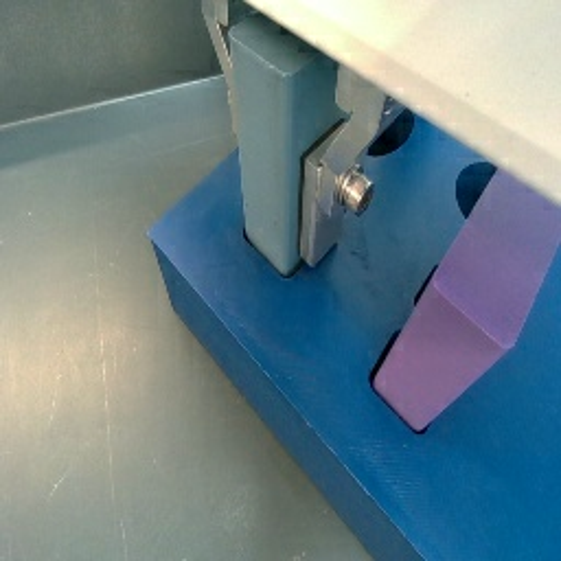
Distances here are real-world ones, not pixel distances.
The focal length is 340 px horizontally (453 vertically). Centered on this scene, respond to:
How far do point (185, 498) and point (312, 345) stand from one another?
0.250ft

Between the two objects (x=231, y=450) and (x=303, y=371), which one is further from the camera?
(x=231, y=450)

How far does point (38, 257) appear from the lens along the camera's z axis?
19.8 centimetres

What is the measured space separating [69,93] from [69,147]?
0.120 ft

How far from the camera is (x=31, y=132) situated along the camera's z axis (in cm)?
24.2

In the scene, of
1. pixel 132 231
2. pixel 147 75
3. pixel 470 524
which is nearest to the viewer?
pixel 470 524

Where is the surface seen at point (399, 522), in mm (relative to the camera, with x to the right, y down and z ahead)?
(38, 55, 103)

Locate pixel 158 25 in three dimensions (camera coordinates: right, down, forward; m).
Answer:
(-0.084, -0.140, 0.247)

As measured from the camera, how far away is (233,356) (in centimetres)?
14.3

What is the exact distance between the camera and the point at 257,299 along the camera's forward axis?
14.1cm

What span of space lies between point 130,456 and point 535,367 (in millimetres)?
168

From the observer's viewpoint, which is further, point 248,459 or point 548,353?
point 248,459

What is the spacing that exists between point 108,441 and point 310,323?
0.10 m

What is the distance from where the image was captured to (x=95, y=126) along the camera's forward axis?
247 mm

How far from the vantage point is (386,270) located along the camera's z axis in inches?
5.82

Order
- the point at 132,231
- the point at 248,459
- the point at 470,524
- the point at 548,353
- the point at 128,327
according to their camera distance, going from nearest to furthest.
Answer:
1. the point at 470,524
2. the point at 548,353
3. the point at 248,459
4. the point at 128,327
5. the point at 132,231

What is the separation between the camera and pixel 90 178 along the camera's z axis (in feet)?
0.74

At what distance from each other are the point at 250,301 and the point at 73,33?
0.21 m

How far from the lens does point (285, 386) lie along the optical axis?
12.1 centimetres

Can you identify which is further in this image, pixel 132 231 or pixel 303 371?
pixel 132 231

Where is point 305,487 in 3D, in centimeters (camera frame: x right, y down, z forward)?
(1.4, 6.9, 15.1)

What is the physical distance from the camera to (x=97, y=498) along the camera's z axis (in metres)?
0.15

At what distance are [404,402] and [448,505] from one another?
0.03 m
